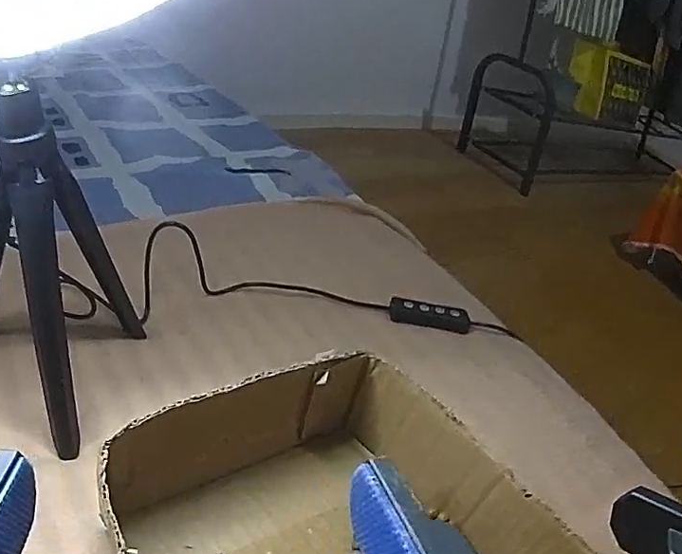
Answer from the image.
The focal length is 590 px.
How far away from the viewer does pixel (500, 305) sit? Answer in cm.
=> 120.4 cm
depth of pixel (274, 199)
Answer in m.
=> 0.637 m
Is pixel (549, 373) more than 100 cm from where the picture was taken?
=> No
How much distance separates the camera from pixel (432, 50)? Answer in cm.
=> 201.0 cm
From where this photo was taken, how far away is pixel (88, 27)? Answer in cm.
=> 23.3 cm
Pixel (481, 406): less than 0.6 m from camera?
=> Yes
